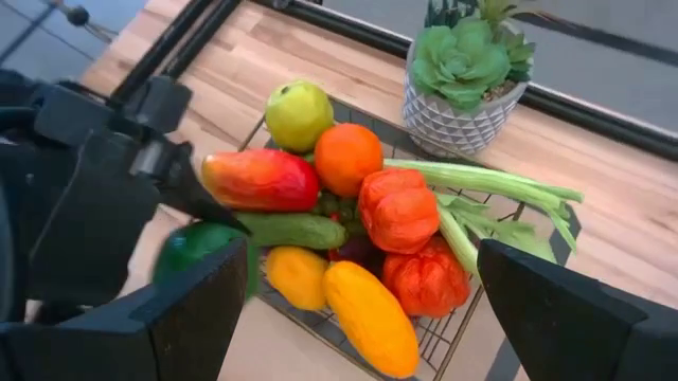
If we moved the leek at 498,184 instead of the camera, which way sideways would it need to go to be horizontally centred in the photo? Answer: left
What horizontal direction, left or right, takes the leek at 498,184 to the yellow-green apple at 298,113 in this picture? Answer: left
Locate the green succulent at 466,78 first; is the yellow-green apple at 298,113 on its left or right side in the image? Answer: left
